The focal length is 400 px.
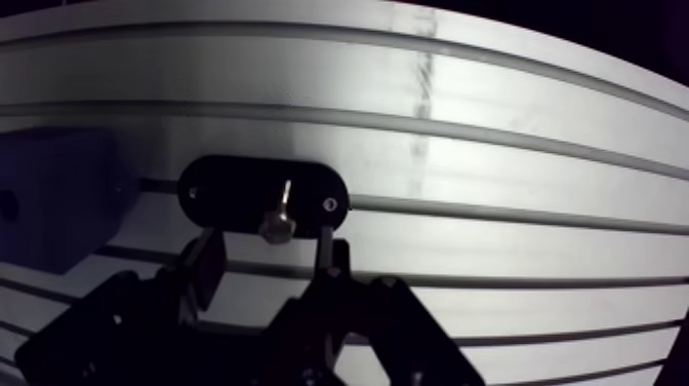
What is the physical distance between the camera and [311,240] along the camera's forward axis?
0.812ft

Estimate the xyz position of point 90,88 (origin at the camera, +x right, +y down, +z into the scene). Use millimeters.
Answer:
(-166, -76, 215)

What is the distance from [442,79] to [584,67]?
109 millimetres

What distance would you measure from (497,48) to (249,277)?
0.712 feet

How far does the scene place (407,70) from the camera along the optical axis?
0.724 feet

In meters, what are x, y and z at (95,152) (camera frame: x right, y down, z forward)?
(-0.149, -0.031, 0.204)

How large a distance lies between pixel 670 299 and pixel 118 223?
0.48m

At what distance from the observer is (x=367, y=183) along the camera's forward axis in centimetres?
23.7

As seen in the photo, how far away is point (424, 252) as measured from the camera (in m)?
0.25

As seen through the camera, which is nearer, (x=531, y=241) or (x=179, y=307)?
(x=179, y=307)

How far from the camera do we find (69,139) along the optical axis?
17.7cm

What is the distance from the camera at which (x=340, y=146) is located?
231 millimetres

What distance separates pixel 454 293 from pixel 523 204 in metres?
0.08

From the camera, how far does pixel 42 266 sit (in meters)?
0.17

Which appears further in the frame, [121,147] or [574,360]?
[574,360]

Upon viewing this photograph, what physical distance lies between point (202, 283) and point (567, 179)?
0.24m

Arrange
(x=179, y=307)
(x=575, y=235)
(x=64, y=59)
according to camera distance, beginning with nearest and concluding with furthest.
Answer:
(x=179, y=307)
(x=64, y=59)
(x=575, y=235)

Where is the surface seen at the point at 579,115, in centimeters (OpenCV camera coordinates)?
(16.4, -6.0, 22.9)

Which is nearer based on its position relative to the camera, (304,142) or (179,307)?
(179,307)

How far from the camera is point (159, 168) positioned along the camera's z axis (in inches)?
9.10

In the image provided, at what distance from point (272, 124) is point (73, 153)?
119 millimetres

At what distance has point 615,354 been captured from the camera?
286 mm

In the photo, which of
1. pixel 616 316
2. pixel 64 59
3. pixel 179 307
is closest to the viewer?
pixel 179 307
